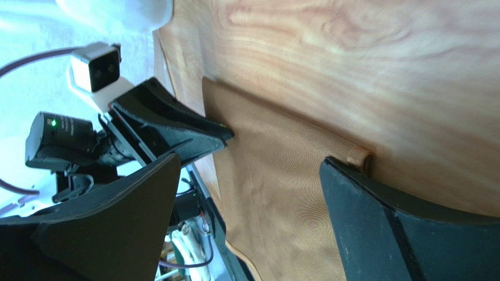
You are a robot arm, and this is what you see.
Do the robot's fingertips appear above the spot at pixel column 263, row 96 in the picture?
No.
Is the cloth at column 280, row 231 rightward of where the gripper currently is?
Yes.
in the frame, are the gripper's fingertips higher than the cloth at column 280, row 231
Yes.
